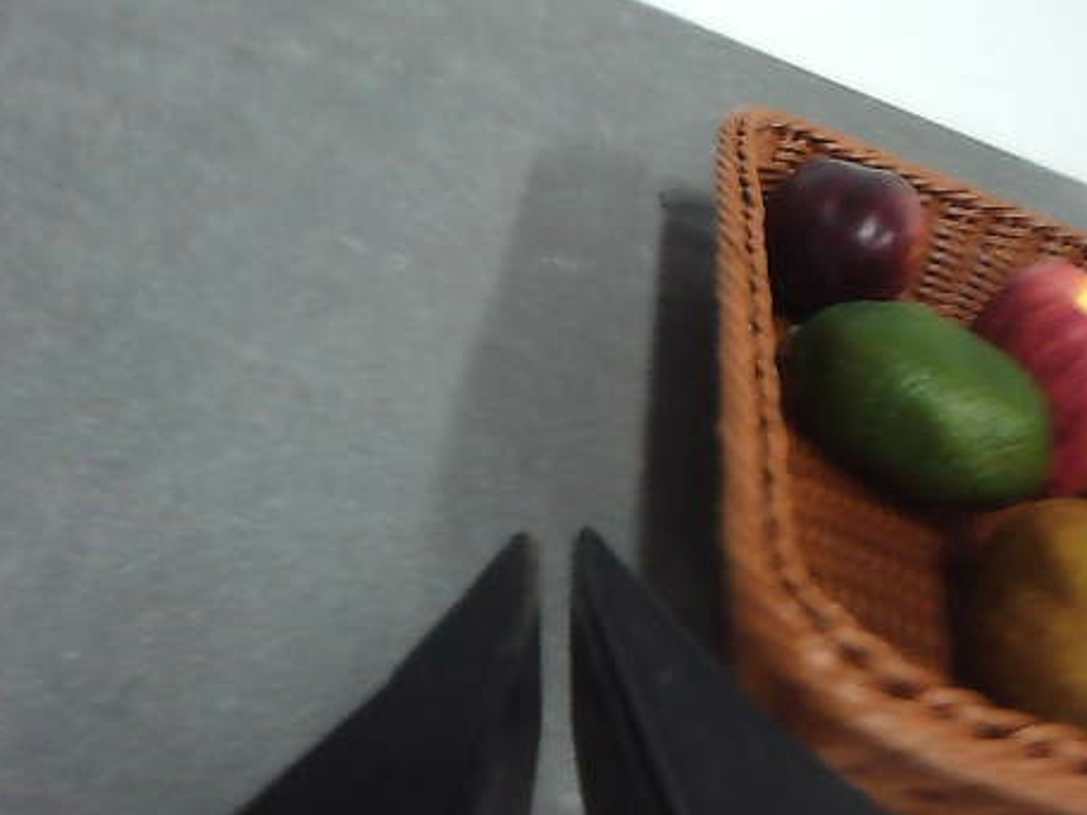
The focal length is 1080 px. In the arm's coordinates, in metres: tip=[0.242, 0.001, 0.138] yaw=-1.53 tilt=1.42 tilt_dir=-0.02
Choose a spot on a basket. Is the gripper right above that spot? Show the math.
Basket: at (1071, 792)
Going straight down, the gripper lands: below the picture
Offset right in the picture ≈ 0.136 m
Offset up in the picture ≈ 0.051 m
Picture right, in the arm's axes = (cos(yaw), sin(yaw)) = (cos(-1.53), sin(-1.53)) = (0.041, -0.999)
Picture up, in the arm's axes = (-sin(yaw), cos(yaw)) = (0.999, 0.041)
Move = offset right · picture right + offset up · picture up = 0.136 · (0.041, -0.999) + 0.051 · (0.999, 0.041) = (0.057, -0.134) m
New position = tip + move = (0.242, 0.001) + (0.057, -0.134) = (0.299, -0.133) m
Distance to move = √(0.057² + (-0.134)²) = 0.146 m
Lined up (within 0.02 m)? 0.146 ≥ 0.02, so no
